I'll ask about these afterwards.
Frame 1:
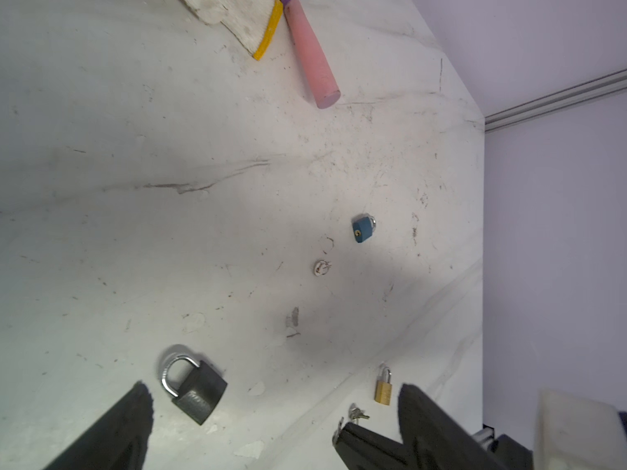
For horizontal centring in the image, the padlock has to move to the right.
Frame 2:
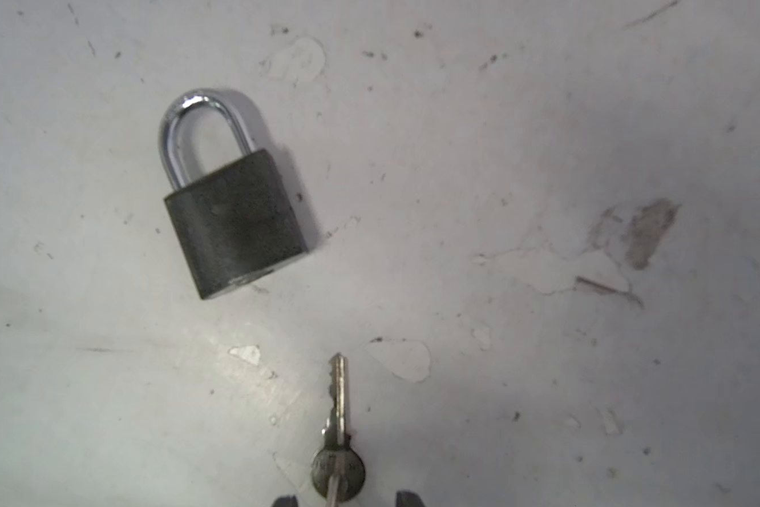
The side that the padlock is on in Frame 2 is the left.
